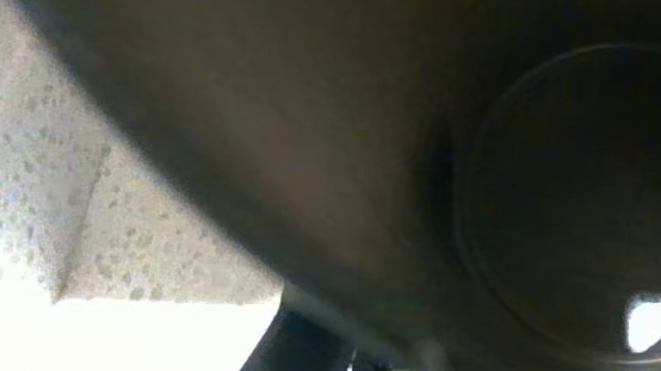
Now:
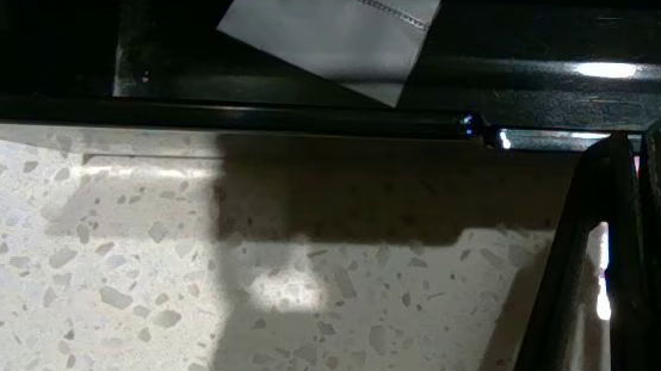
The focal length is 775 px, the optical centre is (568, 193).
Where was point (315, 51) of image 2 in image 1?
out of view
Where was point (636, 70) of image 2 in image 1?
out of view
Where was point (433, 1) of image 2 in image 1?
out of view
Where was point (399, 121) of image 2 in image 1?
out of view
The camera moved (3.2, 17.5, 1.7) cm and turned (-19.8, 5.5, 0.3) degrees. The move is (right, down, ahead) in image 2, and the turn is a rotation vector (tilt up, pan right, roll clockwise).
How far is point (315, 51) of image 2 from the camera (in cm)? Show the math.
Same point in image 1: out of view, so can't triangulate
Estimated depth ≈ 16.0 cm
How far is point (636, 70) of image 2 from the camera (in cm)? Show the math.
Same point in image 1: out of view, so can't triangulate
Estimated depth ≈ 16.9 cm
